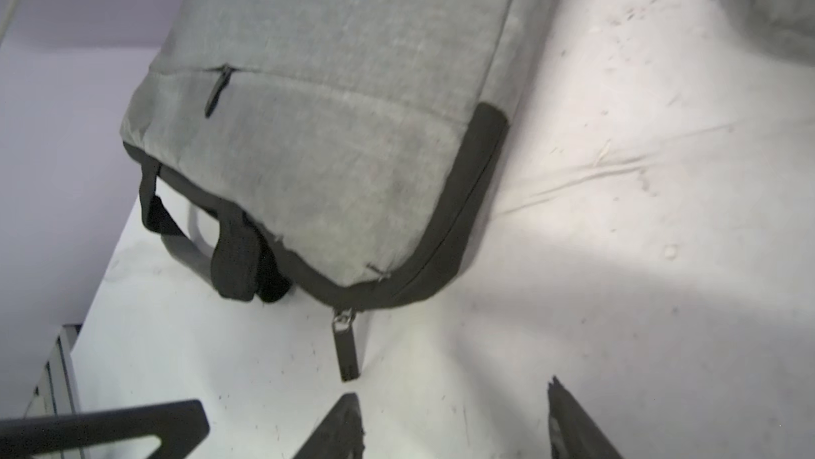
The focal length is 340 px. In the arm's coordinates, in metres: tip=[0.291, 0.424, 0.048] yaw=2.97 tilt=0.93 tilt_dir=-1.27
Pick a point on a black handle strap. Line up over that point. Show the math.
Black handle strap: pixel (242, 273)
Spot straight below the gripper: (495, 400)
Gap right in the image ≈ -0.137 m
Gap up in the image ≈ 0.050 m
Image right, in the arm's axes = (cos(yaw), sin(yaw)) = (cos(2.97), sin(2.97)) = (-0.985, 0.171)
Image up, in the arm's axes = (-sin(yaw), cos(yaw)) = (-0.171, -0.985)
Move = gap right × image right + gap up × image up = -0.137 × (-0.985, 0.171) + 0.050 × (-0.171, -0.985) = (0.126, -0.073) m
Goal = tip + move = (0.291, 0.424) + (0.126, -0.073) = (0.417, 0.351) m
Distance to move = √(0.126² + (-0.073)²) = 0.146 m
Lined up already (within 0.02 m)? 0.146 ≥ 0.02, so no
